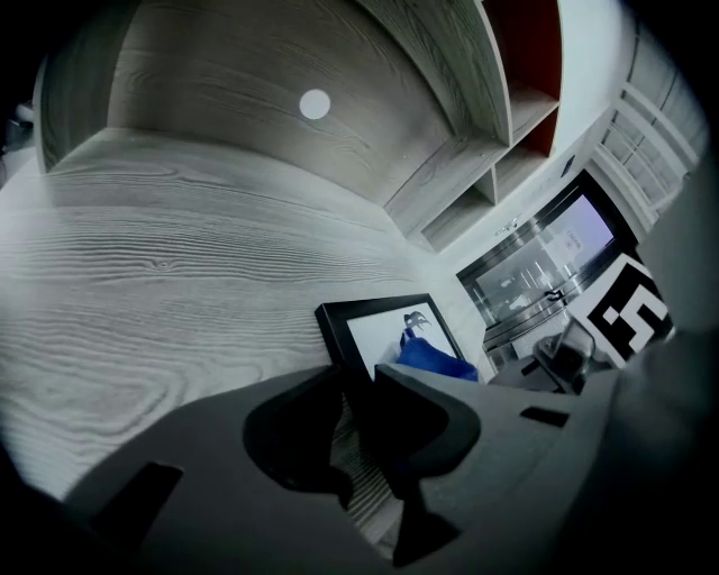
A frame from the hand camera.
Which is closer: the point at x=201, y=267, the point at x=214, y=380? the point at x=214, y=380
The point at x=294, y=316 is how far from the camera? 11.3 cm
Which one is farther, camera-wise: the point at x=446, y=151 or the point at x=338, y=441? the point at x=446, y=151
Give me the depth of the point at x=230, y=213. 12.2 cm
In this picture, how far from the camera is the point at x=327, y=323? 11.6 cm
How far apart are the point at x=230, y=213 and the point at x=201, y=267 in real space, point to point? 6.5 cm
